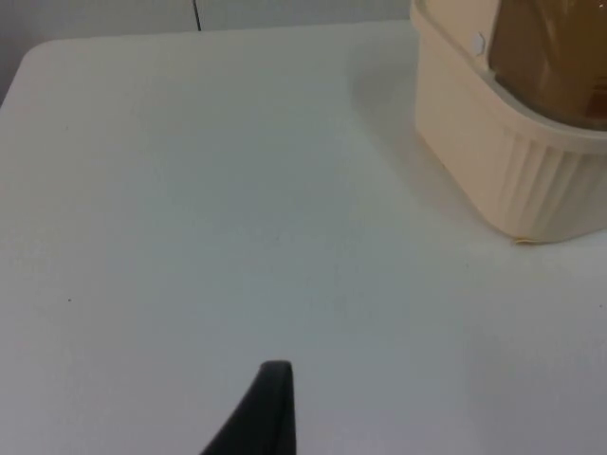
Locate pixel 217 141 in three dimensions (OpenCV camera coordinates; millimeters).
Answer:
(-91, -98, 591)

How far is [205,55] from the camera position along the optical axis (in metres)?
0.702

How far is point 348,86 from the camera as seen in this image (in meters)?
0.654

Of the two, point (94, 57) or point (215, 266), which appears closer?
point (215, 266)

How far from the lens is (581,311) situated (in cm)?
44.1

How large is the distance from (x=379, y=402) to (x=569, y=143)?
212mm

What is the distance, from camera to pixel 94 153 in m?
0.582

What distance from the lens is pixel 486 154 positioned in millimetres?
461

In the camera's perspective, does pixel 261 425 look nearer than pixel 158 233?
Yes

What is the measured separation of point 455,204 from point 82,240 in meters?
0.327

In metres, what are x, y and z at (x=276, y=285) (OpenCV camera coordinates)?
(-0.024, 0.038, 0.462)

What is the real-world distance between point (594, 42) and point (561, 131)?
0.206ft

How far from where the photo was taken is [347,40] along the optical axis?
719 mm

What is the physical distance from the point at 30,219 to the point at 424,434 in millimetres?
378

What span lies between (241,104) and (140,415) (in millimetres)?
362

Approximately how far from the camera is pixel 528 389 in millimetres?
397

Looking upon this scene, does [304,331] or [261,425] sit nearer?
[261,425]

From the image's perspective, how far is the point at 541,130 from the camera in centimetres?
38.8

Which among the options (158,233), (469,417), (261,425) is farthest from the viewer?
(158,233)

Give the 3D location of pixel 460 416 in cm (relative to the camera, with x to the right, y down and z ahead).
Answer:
(10.0, 11.7, 38.4)

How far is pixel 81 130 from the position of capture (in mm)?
608

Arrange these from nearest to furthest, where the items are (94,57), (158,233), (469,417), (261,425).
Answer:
(261,425), (469,417), (158,233), (94,57)

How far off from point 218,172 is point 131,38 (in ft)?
0.939
